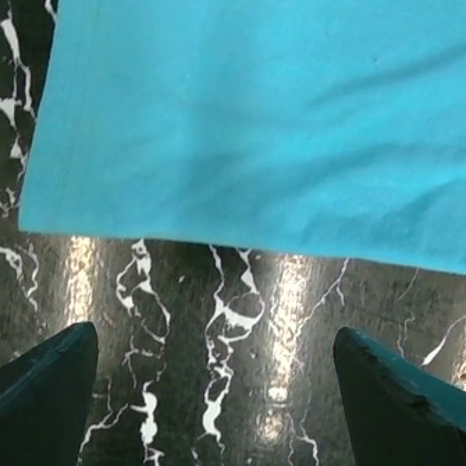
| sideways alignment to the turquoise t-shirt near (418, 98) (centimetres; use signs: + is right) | 9.2 |
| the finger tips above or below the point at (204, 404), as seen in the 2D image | above |
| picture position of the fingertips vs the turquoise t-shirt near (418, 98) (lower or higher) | lower |
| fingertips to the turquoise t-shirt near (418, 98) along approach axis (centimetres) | 14.3 |
